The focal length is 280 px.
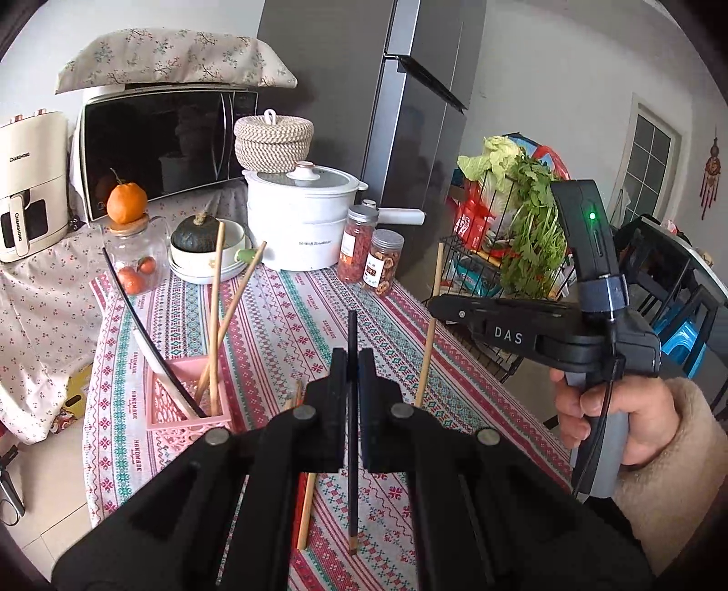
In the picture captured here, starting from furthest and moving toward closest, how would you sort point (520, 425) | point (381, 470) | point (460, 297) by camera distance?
point (520, 425) > point (460, 297) > point (381, 470)

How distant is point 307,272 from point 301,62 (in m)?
0.662

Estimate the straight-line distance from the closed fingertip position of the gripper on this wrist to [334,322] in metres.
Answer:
0.332

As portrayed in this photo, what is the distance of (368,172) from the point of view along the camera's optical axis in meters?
0.706

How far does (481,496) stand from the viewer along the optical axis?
0.048 metres

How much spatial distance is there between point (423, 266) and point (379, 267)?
2.861ft

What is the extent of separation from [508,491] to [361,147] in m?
0.764

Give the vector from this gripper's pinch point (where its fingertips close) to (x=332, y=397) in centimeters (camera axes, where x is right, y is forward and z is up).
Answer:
(-0.6, -4.1, -0.3)

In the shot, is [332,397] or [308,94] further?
[308,94]

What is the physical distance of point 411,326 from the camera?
480 millimetres

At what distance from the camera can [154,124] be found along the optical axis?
0.397 meters

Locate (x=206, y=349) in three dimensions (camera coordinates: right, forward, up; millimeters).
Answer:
(-208, 358, -91)

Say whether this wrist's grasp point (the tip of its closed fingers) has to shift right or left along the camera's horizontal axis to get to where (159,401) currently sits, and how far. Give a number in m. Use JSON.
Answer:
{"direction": "left", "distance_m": 0.177}

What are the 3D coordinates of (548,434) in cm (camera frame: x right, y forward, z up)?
(29.9, 30.3, -22.6)

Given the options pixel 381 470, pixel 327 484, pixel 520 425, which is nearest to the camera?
pixel 381 470

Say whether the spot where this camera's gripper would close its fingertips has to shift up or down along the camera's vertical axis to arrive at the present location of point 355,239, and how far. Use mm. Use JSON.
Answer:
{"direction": "up", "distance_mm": 120}

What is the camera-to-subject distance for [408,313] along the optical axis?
20.10 inches

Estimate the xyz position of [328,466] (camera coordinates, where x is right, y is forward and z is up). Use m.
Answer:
(-0.006, 0.066, -0.050)

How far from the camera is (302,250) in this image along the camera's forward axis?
517 mm

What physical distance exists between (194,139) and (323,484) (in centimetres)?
69.2

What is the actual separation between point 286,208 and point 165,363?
0.330 m

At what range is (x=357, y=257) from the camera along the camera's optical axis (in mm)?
531

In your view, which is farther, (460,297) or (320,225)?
(320,225)

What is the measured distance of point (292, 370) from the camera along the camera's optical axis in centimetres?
36.5

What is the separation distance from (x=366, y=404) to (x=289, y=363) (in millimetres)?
309

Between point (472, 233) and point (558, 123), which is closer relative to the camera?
point (472, 233)

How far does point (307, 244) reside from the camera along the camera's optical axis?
511mm
